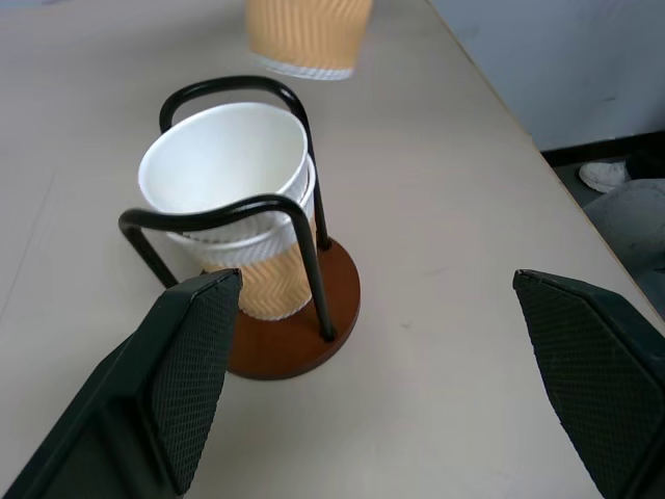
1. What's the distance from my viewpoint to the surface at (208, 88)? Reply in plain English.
The depth of the surface at (208, 88) is 0.184 m.
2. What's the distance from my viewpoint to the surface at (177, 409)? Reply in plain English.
The depth of the surface at (177, 409) is 0.068 m.
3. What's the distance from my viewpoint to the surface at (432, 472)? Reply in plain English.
The depth of the surface at (432, 472) is 0.191 m.
